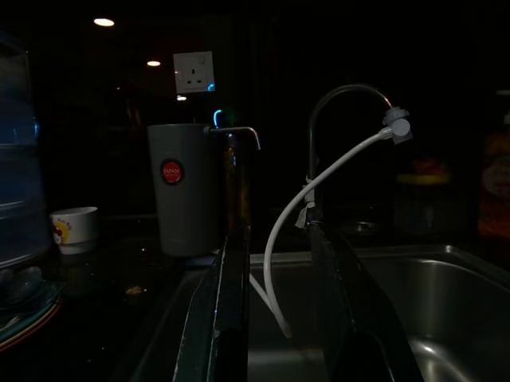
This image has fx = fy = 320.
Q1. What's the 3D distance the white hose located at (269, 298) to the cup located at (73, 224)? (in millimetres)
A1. 412 millimetres

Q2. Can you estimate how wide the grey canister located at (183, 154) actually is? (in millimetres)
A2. 117 millimetres

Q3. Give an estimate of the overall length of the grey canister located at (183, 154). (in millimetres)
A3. 242 millimetres

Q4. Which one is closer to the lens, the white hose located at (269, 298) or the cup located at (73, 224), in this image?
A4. The white hose

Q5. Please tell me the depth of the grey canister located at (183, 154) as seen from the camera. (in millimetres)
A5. 565 millimetres

